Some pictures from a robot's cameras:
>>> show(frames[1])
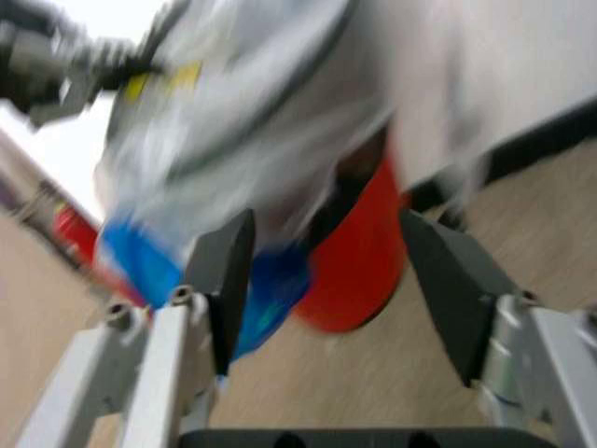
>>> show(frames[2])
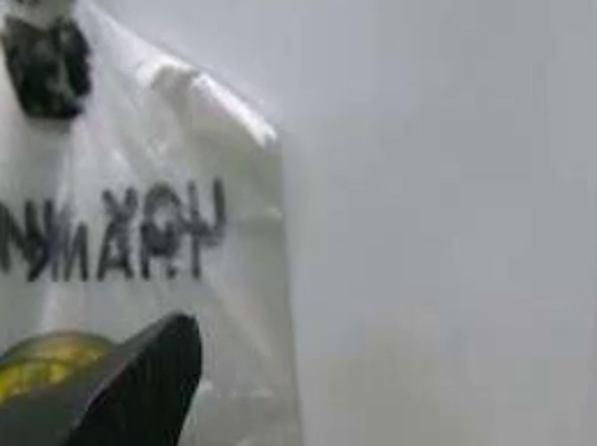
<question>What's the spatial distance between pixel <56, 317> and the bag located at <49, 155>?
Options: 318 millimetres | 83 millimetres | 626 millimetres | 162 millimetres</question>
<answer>83 millimetres</answer>
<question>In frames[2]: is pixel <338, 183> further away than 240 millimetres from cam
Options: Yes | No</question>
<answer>Yes</answer>
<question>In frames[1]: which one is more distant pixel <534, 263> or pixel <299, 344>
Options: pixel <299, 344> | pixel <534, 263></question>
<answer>pixel <299, 344></answer>
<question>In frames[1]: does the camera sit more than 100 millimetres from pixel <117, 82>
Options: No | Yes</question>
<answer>Yes</answer>
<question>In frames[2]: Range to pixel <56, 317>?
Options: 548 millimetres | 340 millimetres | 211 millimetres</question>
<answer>548 millimetres</answer>
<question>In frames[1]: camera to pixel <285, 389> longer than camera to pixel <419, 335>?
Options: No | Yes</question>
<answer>Yes</answer>
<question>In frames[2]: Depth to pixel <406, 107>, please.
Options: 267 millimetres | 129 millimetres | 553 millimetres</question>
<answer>553 millimetres</answer>
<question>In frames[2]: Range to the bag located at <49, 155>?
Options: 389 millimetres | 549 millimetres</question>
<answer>549 millimetres</answer>
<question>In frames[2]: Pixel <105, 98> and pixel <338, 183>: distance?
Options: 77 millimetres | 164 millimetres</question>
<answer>164 millimetres</answer>
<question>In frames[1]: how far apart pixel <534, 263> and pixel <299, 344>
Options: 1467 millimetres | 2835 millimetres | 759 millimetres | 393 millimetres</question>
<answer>393 millimetres</answer>
